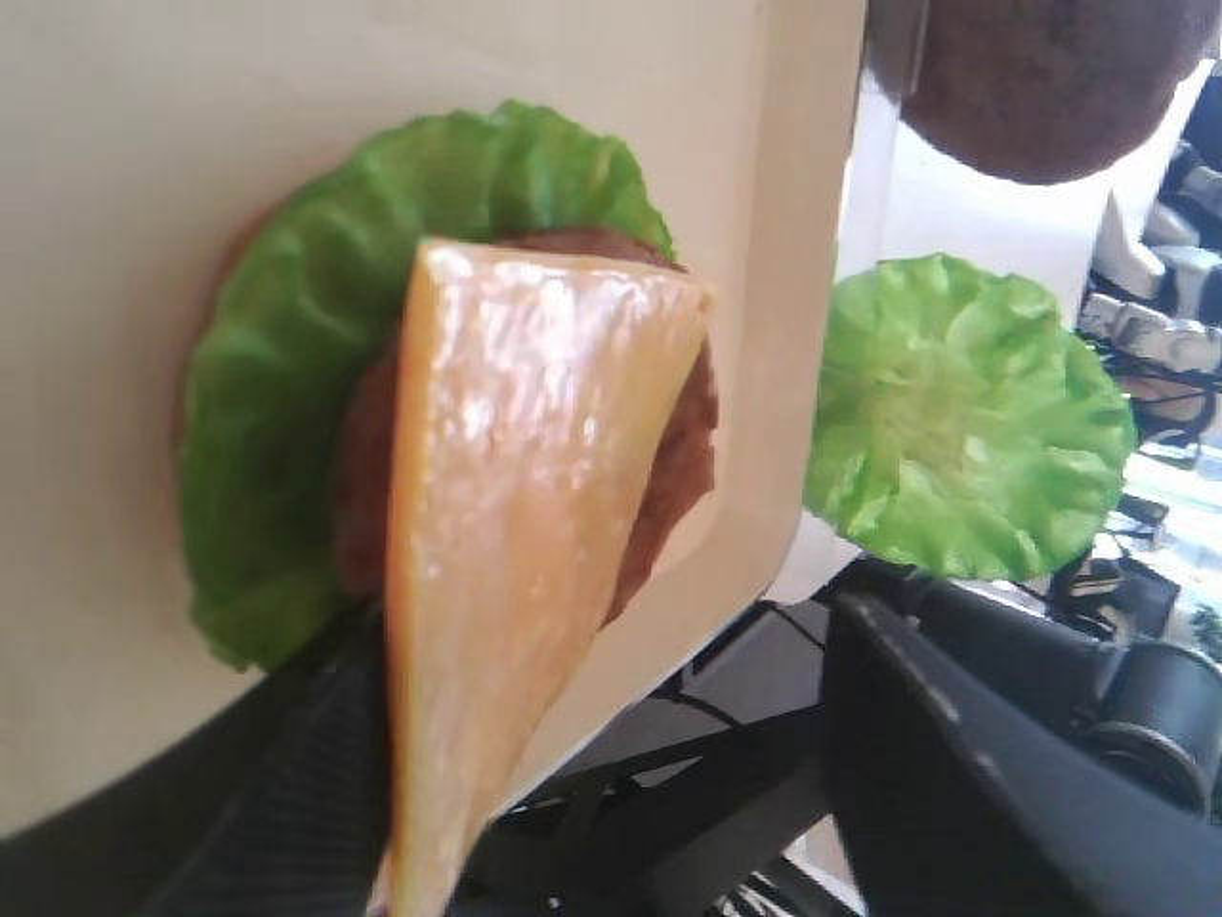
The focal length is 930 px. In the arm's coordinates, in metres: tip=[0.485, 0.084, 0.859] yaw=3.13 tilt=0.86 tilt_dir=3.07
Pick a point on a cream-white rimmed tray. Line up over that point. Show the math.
Cream-white rimmed tray: at (163, 119)
Going straight down, the gripper lands at: (540, 592)
Error right in the picture ~ -0.009 m
Error up in the picture ~ 0.059 m
Picture right, in the arm's axes = (cos(yaw), sin(yaw)) = (cos(3.13), sin(3.13)) = (-1.000, 0.012)
Picture up, in the arm's axes = (-sin(yaw), cos(yaw)) = (-0.012, -1.000)
Move = error right * picture right + error up * picture up = -0.009 * (-1.000, 0.012) + 0.059 * (-0.012, -1.000) = (0.008, -0.059) m
Target = tip + move = (0.485, 0.084) + (0.008, -0.059) = (0.493, 0.025) m
Distance to move = sqrt(0.008**2 + (-0.059)**2) = 0.060 m
Lined up before the move (within 0.02 m)? 0.060 >= 0.02, so no
